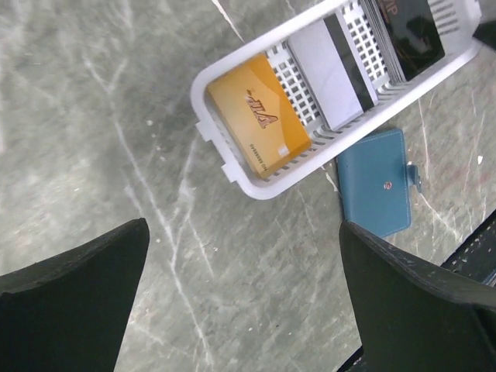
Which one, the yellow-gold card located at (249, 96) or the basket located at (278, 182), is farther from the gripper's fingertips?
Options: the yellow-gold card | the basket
the yellow-gold card
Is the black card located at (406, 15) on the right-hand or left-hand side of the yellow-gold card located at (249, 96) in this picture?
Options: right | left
right
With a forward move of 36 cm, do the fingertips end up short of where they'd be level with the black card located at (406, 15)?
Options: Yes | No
No
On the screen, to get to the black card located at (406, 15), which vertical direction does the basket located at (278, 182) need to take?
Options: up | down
up
